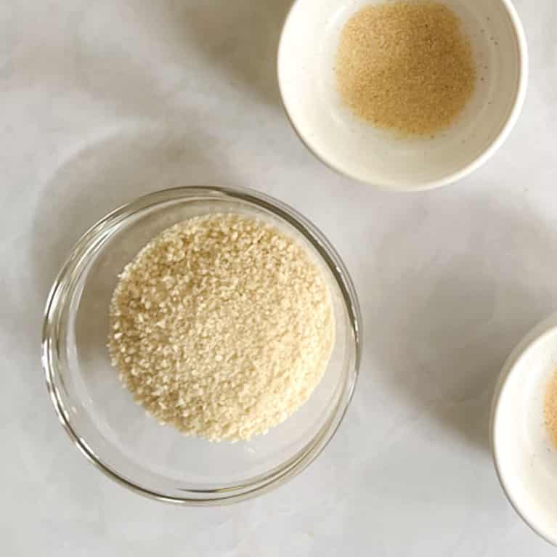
What's the depth to the clear glass bowl of breadcrumbs located at (125, 419)? A rough figure will do. Reply in plain English.
Answer: Close to 47 cm.
Now find how far the clear glass bowl of breadcrumbs located at (125, 419) is from the surface at (139, 242). A rough figure will do. Reply in plain English.
Answer: Around 5 cm.
How much distance lies between the surface at (253, 380) and the surface at (28, 230), point to point? A rough figure will do. Reply in plain English.
Answer: Best guess: 9 cm.
Need depth of the surface at (28, 230) from the camera. A rough figure will do. Reply in plain English.
Answer: The camera is 48 cm from the surface at (28, 230).
What's the distance to the surface at (171, 323) from the camera position? A rough figure will do. Reply in plain English.
Answer: Roughly 45 cm from the viewpoint.
